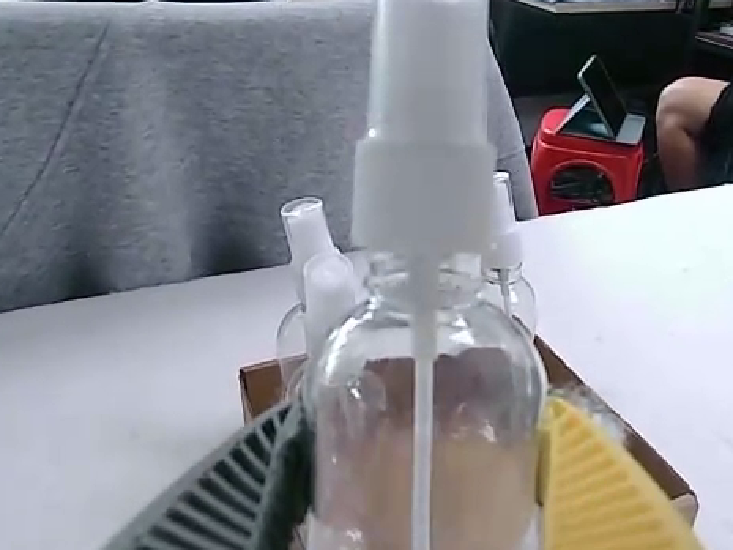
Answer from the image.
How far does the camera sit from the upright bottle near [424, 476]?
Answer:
0.109 meters
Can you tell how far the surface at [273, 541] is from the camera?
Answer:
0.096 meters
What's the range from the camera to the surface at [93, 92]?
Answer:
0.454 meters
